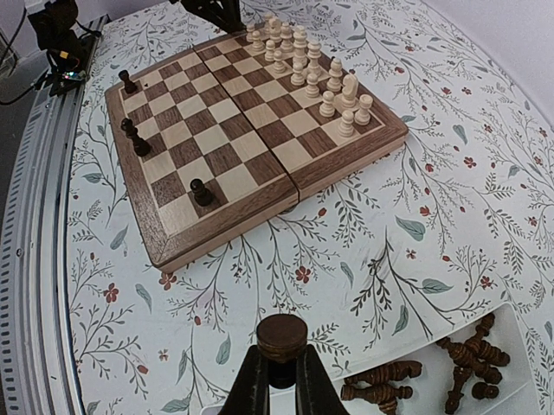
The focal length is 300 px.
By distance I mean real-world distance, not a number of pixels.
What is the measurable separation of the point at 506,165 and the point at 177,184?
384 millimetres

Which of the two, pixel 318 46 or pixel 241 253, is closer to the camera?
pixel 241 253

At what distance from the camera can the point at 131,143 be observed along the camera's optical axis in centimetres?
29.8

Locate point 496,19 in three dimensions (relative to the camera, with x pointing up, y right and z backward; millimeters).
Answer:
(350, 410, -372)

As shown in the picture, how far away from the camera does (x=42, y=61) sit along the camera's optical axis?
0.475m

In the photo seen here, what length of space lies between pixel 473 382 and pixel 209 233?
272 millimetres

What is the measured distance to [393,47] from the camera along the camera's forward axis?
0.401 meters

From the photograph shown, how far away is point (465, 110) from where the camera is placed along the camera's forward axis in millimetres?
335

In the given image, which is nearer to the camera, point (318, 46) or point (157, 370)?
point (157, 370)

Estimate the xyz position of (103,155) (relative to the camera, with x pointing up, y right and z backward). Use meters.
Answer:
(0.064, -0.221, -0.325)

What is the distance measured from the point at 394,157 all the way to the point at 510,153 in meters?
0.179

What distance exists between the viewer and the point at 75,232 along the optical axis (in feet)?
0.911

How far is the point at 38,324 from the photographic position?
0.747ft

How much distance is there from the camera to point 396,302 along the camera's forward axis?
0.765ft

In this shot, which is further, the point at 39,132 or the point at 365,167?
the point at 39,132

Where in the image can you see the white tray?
(525, 390)

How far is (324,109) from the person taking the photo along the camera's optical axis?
11.59 inches

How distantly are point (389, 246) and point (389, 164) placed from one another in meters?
0.093

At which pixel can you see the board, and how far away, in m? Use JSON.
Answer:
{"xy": [229, 226], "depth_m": 0.247}
